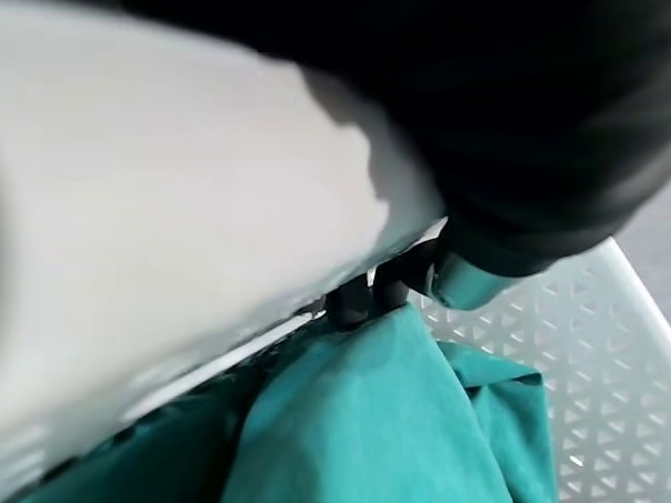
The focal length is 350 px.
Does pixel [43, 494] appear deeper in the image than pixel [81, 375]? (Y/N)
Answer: Y
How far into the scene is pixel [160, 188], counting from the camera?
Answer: Roughly 63 mm from the viewpoint.
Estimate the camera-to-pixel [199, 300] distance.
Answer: Roughly 68 mm.
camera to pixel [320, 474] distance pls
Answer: Looks like 77 mm.
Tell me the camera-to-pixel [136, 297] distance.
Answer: About 61 mm.
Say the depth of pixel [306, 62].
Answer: Roughly 78 mm from the viewpoint.
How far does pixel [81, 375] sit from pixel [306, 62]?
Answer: I get 76 mm.
